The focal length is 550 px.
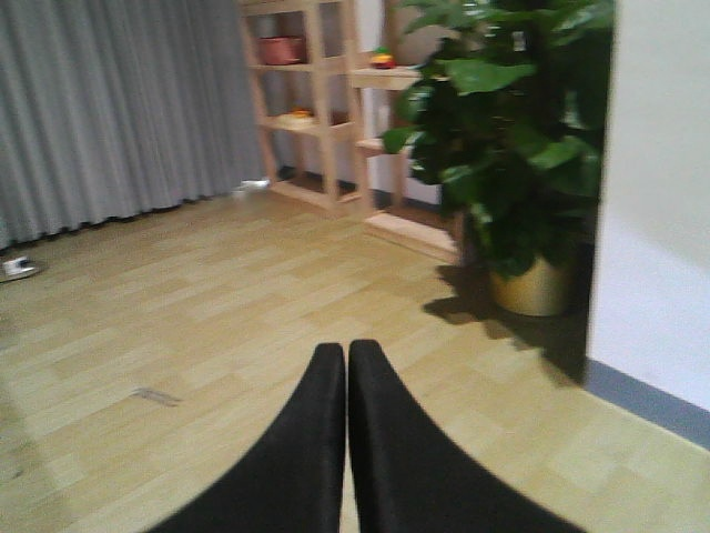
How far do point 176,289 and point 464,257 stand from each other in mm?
1231

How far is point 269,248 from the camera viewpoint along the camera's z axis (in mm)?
2703

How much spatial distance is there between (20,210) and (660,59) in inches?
112.54

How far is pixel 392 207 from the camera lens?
2929 millimetres

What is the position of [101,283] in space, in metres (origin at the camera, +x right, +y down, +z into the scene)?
(-1.076, 0.185, 2.446)

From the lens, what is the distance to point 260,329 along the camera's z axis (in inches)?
78.52

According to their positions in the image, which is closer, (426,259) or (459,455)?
(459,455)

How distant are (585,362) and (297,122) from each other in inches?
79.18

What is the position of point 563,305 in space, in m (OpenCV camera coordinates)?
(0.756, 0.221, 1.911)

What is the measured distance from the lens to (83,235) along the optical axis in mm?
3028

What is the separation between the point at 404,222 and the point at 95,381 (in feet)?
5.07

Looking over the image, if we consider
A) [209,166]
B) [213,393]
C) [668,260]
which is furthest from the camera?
[209,166]

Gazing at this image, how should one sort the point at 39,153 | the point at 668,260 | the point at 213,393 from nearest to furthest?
the point at 668,260, the point at 213,393, the point at 39,153

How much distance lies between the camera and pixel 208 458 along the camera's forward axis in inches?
55.70

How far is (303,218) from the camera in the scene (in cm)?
307.8

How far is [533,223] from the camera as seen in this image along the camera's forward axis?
5.508 feet

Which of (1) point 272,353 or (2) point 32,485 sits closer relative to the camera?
(2) point 32,485

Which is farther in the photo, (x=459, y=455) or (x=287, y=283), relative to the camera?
(x=287, y=283)

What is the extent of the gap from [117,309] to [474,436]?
1487mm

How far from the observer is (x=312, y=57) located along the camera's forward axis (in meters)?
2.74

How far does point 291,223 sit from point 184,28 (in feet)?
4.25

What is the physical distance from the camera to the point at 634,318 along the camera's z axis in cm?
138.4

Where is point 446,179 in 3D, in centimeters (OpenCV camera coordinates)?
(30.8, -18.9, 165.5)
